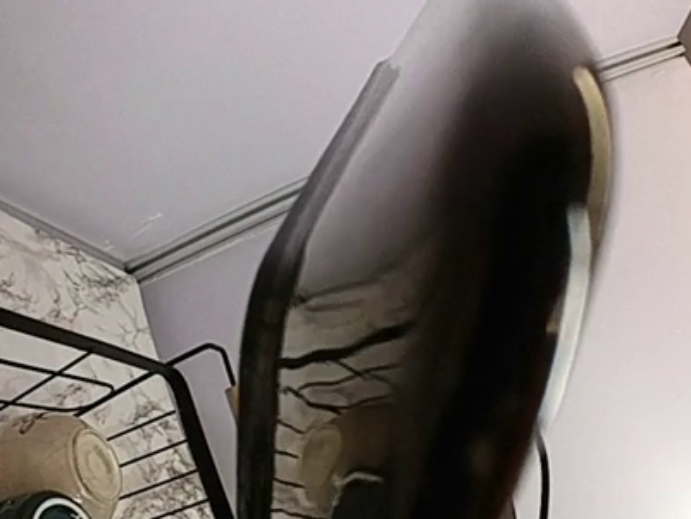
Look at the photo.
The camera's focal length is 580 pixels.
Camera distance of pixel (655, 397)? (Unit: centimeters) 70.0 cm
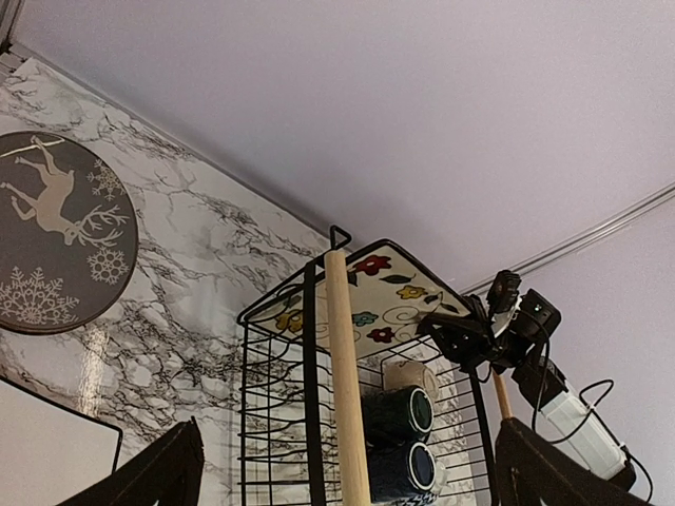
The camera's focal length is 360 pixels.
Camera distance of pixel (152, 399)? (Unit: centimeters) 30.0 cm
